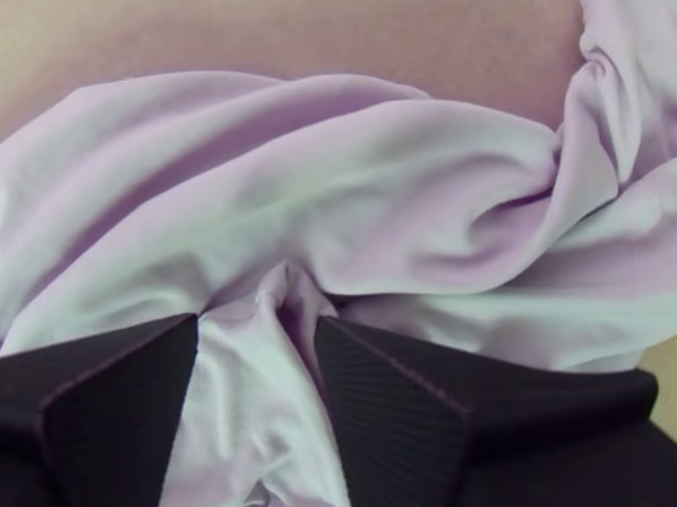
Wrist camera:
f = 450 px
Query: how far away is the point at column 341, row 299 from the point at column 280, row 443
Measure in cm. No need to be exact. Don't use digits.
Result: Seven centimetres
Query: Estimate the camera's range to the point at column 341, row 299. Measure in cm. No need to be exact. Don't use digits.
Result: Fourteen centimetres
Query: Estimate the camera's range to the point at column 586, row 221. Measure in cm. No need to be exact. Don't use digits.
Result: Fourteen centimetres
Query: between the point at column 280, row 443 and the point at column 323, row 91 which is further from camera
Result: The point at column 280, row 443
